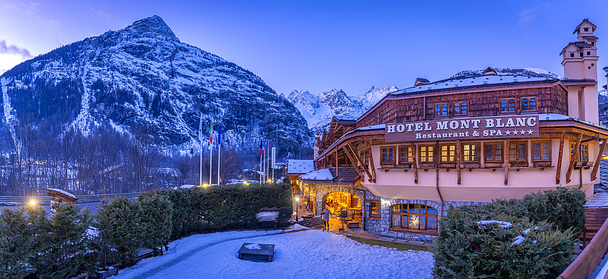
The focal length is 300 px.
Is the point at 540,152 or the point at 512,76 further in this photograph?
the point at 512,76

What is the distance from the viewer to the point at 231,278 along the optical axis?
12047 millimetres

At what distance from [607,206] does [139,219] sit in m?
22.6

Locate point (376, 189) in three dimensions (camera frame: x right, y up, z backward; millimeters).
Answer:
(4778, -3346, -19766)

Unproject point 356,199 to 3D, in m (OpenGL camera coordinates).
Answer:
(5.31, -6.08, -30.09)

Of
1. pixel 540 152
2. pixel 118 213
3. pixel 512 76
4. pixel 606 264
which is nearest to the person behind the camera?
pixel 606 264

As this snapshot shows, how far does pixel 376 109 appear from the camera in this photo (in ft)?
72.9

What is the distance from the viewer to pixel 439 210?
18.2 m

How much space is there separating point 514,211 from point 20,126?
182ft

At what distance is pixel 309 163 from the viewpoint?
2100 inches

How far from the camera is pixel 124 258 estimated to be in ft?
41.5

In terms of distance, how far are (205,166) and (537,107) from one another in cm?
6706

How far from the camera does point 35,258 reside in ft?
31.4

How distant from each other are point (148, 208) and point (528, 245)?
14401mm

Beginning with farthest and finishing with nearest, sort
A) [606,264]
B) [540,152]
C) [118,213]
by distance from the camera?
[540,152]
[118,213]
[606,264]

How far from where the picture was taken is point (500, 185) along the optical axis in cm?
1598

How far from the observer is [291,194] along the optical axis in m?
24.1

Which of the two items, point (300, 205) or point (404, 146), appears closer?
point (404, 146)

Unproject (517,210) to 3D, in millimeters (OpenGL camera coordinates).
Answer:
(5596, -1863, -7805)

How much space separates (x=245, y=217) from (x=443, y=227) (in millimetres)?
17128

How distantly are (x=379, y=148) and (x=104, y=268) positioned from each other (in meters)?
15.1

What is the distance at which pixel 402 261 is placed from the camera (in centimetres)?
1366

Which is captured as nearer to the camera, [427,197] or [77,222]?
[77,222]
